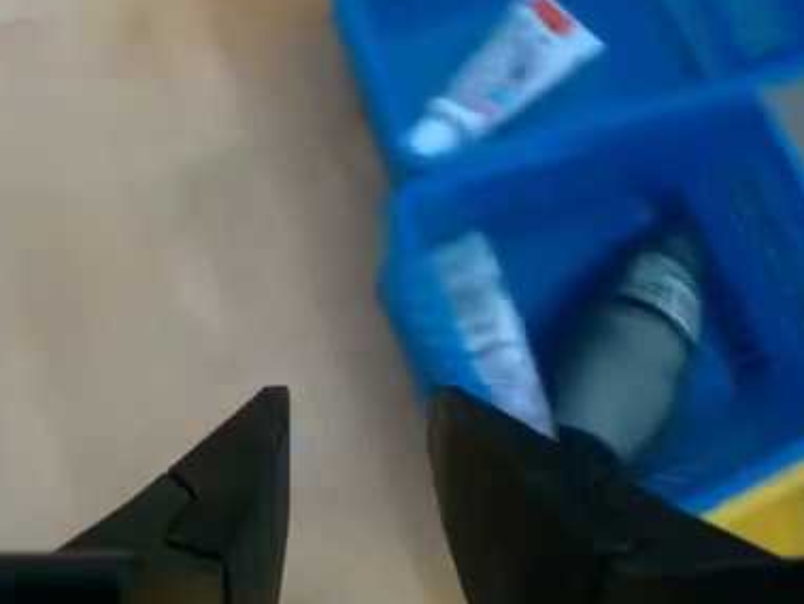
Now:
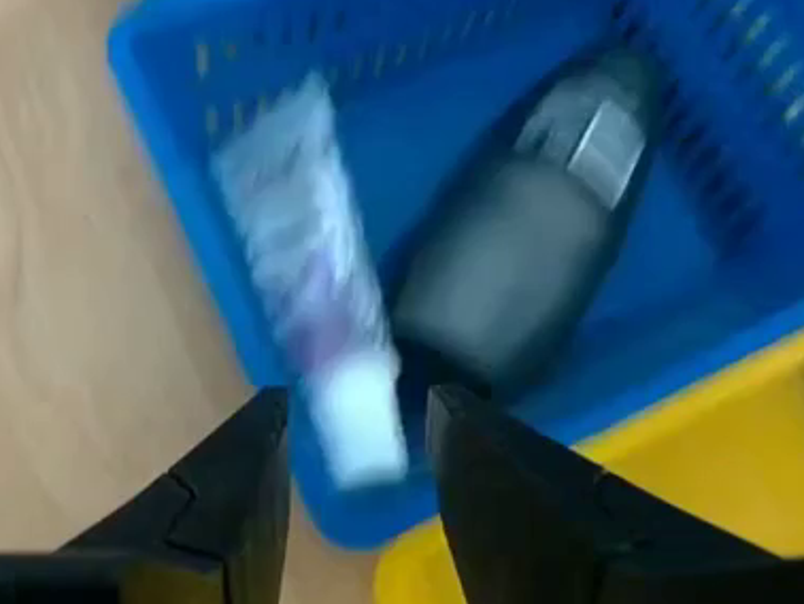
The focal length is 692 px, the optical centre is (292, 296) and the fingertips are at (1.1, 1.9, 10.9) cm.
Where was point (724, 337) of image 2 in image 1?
[756, 458]
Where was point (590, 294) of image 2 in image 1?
[676, 413]
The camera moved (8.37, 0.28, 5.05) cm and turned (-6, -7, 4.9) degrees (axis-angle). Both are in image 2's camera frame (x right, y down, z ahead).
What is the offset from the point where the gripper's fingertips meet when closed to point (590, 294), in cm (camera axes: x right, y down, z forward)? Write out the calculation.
In image 1: (676, 413)
Lens distortion: small
With the camera's turn undone = (676, 413) rotated by (6, 7, -4.9) degrees = (797, 307)
Shift in x = 797 - 590 = 207 px
Pixels from centre = 797 - 292 = 505 px
Depth = (focal length * move right - pixels from centre * move ahead) / shift = (692 * 8.37 - 505 * 5.05) / 207 = (5792.04 - 2550.25) / 207 = 3241.79 / 207 = 15.7 cm
Right of the camera = (x - centre x) * depth / focal length = (590 - 292) * 15.7 / 692 = 6.8 cm
Down from the camera = (y - centre y) * depth / focal length = (294 - 296) * 15.7 / 692 = 0.0 cm
Offset = (right, down, depth) - fingertips = (6.8, 0.0, 15.7) - (1.1, 1.9, 10.9) = (5.7, -1.9, 4.8) cm
If I closed now, would that point be between the fingertips? no
